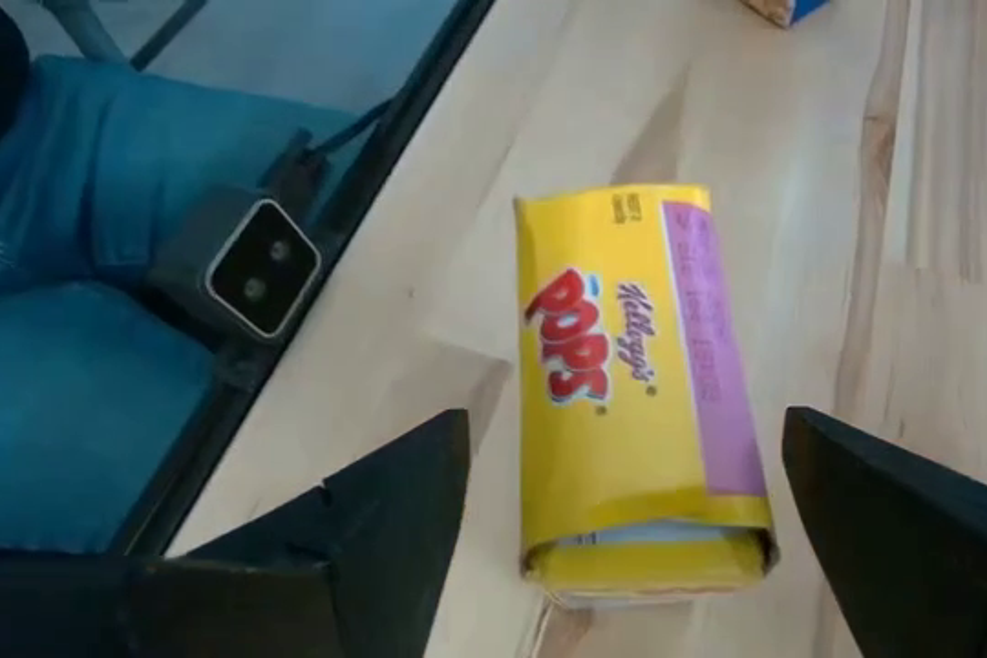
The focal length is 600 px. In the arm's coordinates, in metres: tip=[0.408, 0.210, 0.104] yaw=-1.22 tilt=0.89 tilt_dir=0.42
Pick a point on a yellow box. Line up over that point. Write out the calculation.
Yellow box: pixel (635, 388)
Going straight down, the gripper lands at: (637, 431)
Gap right in the picture ≈ -0.001 m
Gap up in the picture ≈ 0.000 m
Picture right, in the arm's axes = (cos(yaw), sin(yaw)) = (cos(-1.22), sin(-1.22)) = (0.344, -0.939)
Picture up, in the arm's axes = (-sin(yaw), cos(yaw)) = (0.939, 0.344)
Move = gap right * picture right + gap up * picture up = -0.001 * (0.344, -0.939) + 0.000 * (0.939, 0.344) = (0.000, 0.001) m
Target = tip + move = (0.408, 0.210) + (0.000, 0.001) = (0.408, 0.211) m
Length of the move = sqrt(0.000^2 + 0.001^2) = 0.001 m
Already lined up (within 0.02 m)? 0.001 < 0.02, so yes
